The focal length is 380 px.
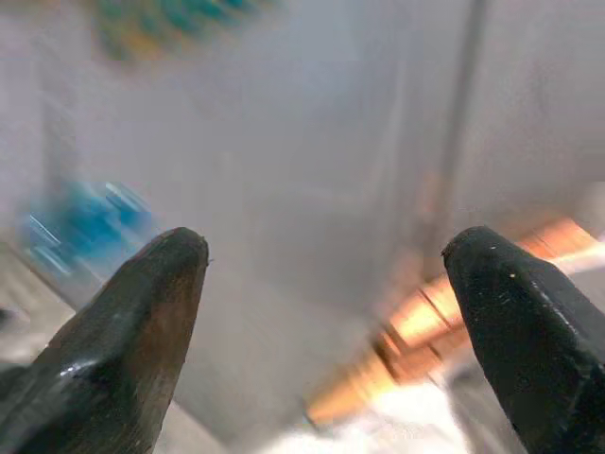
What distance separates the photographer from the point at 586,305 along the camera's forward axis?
0.064 meters

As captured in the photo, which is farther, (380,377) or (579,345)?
(380,377)

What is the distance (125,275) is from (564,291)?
80 millimetres

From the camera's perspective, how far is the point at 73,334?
60 mm

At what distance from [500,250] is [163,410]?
77 mm

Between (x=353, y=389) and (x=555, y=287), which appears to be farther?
(x=353, y=389)

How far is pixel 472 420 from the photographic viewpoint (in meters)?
0.752

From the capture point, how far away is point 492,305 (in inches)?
3.16

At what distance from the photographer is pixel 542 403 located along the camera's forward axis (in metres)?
0.066

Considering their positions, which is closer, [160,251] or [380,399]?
[160,251]

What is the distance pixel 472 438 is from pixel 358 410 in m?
0.220

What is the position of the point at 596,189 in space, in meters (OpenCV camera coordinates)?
(0.601, -0.065, 0.767)

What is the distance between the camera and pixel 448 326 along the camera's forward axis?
0.714 metres

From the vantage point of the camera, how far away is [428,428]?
0.756 meters

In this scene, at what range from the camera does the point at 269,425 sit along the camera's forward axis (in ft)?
2.689

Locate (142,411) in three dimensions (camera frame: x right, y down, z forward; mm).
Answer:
(-27, 33, 66)

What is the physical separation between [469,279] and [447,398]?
32.37 inches

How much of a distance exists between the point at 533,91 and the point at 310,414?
27.93 inches

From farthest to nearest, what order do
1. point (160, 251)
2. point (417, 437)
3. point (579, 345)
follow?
point (417, 437) → point (160, 251) → point (579, 345)

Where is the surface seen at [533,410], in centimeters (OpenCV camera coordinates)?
(4.2, 3.4, 6.8)

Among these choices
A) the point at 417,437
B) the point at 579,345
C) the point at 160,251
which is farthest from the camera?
the point at 417,437

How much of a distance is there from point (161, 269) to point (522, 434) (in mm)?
75

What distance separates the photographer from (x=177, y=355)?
0.082m
